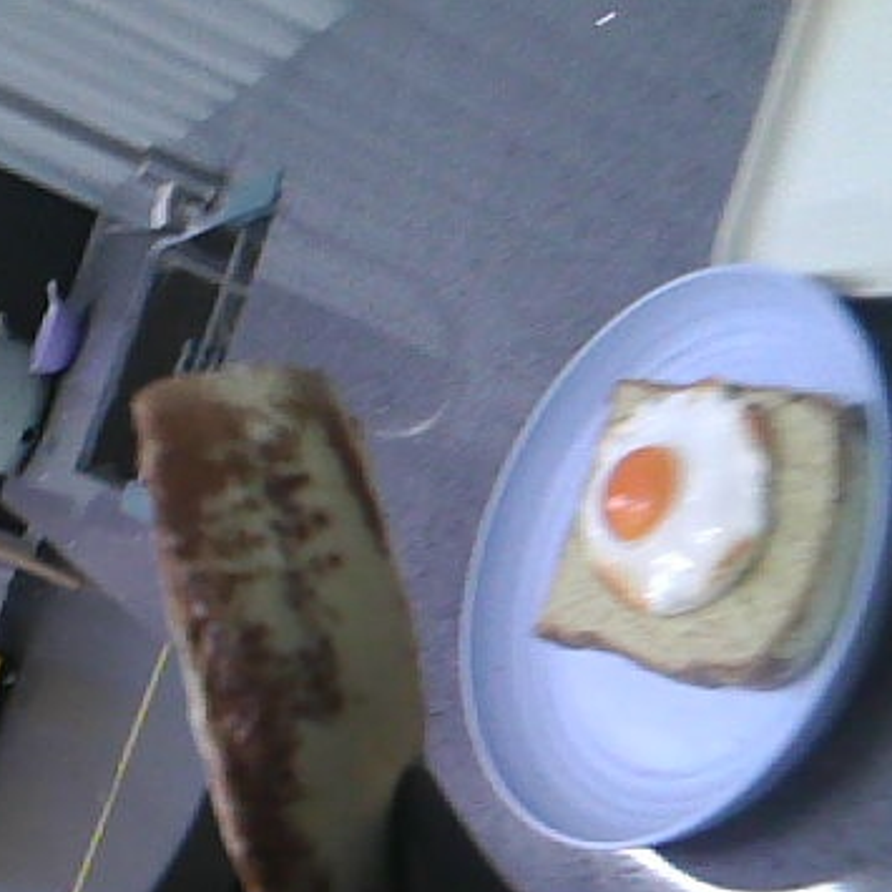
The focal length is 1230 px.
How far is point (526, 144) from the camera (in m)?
0.731
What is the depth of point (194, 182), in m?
1.396
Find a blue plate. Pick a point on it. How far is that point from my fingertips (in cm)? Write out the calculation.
Where the fingertips would meet: pixel (333, 870), depth ≈ 11.7 cm
Blue plate: pixel (614, 755), depth ≈ 47.2 cm
Forward = object depth - fingertip depth = 47.2 - 11.7 = 35.5 cm
Right of the fingertips ≈ 11.6 cm
Down from the fingertips ≈ 5.3 cm
Total distance = sqrt(forward^2 + right^2 + down^2) = sqrt(35.5^2 + 11.6^2 + 5.3^2) = 37.7 cm
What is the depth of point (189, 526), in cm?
9.5
